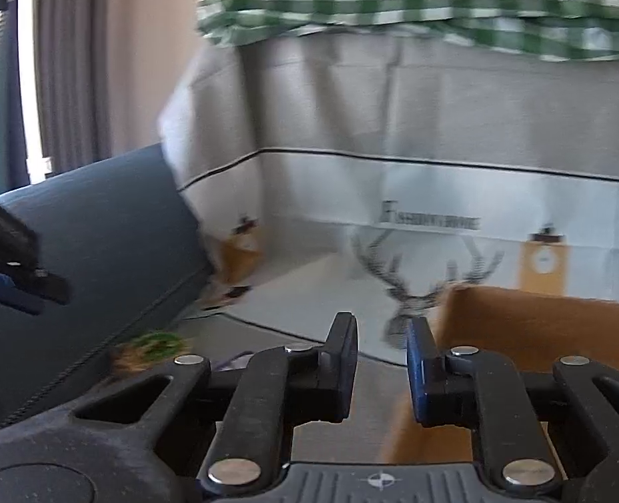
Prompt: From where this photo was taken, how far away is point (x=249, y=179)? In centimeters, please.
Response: It's about 63.6 cm away.

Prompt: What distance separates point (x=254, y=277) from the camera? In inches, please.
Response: About 26.4 in from the camera.

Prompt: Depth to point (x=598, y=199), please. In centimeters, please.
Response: It's 55.0 cm away.

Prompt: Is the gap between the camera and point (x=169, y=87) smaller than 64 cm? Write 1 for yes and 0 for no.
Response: 0

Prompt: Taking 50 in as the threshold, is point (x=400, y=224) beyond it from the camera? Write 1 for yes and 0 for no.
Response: 0

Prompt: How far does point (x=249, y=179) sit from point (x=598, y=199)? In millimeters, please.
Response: About 451 mm.

